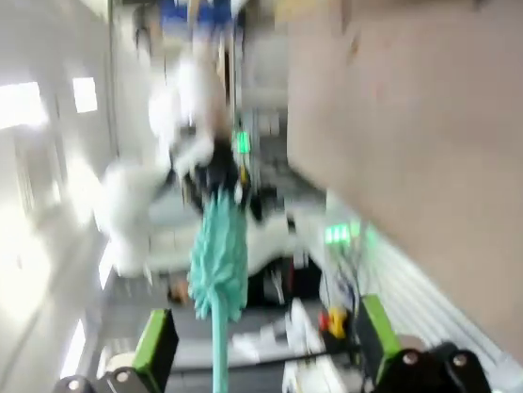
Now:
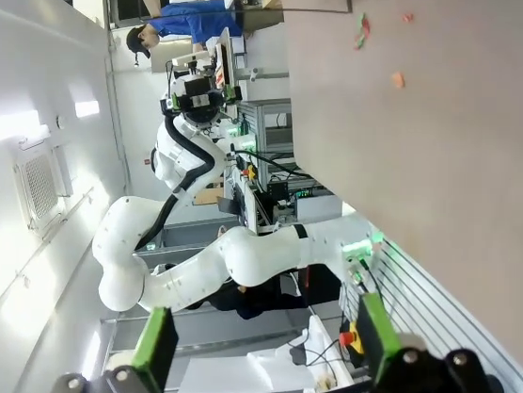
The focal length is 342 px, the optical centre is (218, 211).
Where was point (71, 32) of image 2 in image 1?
[77, 27]
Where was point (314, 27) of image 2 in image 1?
[313, 47]
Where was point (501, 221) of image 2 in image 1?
[446, 201]
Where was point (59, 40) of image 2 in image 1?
[65, 33]
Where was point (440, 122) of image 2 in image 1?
[405, 129]
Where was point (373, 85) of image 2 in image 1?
[358, 99]
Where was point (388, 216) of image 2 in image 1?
[364, 204]
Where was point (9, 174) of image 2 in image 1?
[11, 160]
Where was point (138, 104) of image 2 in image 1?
[135, 102]
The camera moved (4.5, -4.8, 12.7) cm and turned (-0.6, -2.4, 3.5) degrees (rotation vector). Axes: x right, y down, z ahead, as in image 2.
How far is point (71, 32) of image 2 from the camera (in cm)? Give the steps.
Same point in image 1: (77, 27)
Lens distortion: too large to triangulate
Estimated depth ≈ 368.4 cm
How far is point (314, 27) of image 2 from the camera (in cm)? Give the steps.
Same point in image 1: (313, 47)
Lens distortion: too large to triangulate
Estimated depth ≈ 64.6 cm
